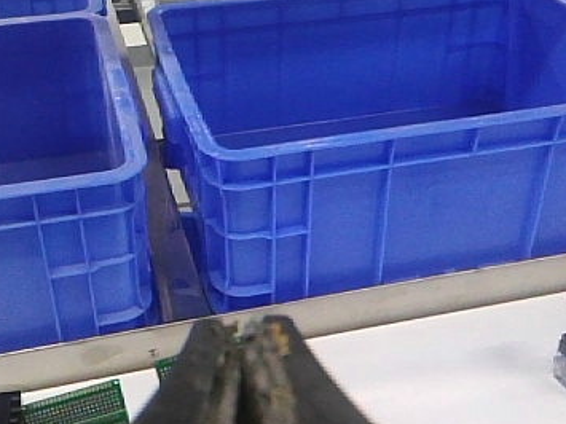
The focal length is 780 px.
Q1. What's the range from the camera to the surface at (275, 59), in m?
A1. 0.851 m from the camera.

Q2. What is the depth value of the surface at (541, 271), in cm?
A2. I'd say 69.9 cm.

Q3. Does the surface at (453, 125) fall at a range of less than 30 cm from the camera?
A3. No

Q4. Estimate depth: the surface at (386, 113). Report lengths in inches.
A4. 36.5 in or so.

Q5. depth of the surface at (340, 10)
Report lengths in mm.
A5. That's 843 mm.

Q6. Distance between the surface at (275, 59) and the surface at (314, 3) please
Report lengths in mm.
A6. Close to 73 mm.

